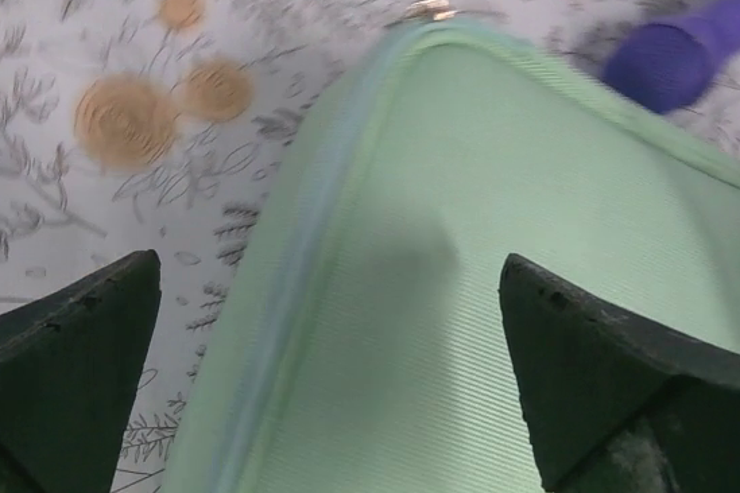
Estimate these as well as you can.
TCP to the purple toy microphone along tool axis:
15 centimetres
the purple toy microphone lateral offset from jaws:
17 centimetres right
